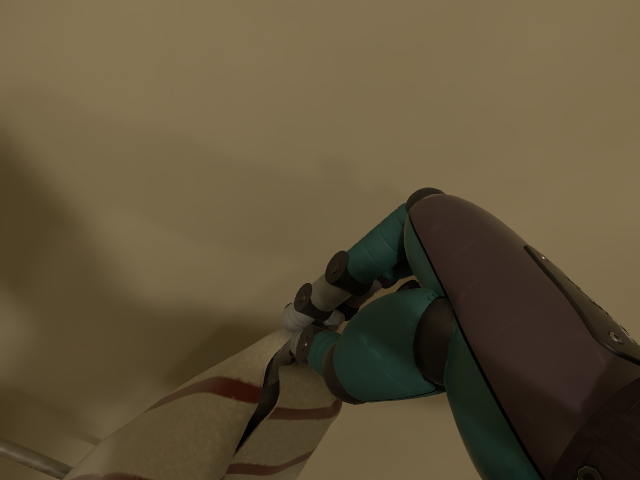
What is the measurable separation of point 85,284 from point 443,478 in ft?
1.683

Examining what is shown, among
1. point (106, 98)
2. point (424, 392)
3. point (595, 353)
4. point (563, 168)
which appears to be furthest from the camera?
point (563, 168)

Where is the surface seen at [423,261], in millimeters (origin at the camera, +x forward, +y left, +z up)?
(112, -30, -6)

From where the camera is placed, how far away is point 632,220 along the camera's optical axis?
33.8 cm

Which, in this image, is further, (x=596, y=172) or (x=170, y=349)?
(x=170, y=349)

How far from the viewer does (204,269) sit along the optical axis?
0.367 m

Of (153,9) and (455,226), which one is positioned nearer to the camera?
(455,226)

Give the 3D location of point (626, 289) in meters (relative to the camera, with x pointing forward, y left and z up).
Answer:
(0.374, -0.299, -0.048)

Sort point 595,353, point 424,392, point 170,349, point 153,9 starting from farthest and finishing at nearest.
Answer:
point 170,349, point 153,9, point 424,392, point 595,353

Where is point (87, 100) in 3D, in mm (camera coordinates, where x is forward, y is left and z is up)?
(295, 179, 107)

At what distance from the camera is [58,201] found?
13.19 inches

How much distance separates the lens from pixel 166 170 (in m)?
0.321

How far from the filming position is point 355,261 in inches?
6.15

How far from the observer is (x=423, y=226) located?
119mm

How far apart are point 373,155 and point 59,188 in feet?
0.882

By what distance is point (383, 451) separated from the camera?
0.499 metres

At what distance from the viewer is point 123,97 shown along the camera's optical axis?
0.293 meters

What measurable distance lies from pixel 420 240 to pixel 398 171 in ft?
0.698

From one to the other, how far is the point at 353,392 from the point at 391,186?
0.230 meters

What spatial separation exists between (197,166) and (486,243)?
0.269 metres

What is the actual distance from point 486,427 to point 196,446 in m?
0.146

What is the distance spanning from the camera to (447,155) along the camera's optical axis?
1.024ft

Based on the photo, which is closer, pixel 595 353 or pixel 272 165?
pixel 595 353
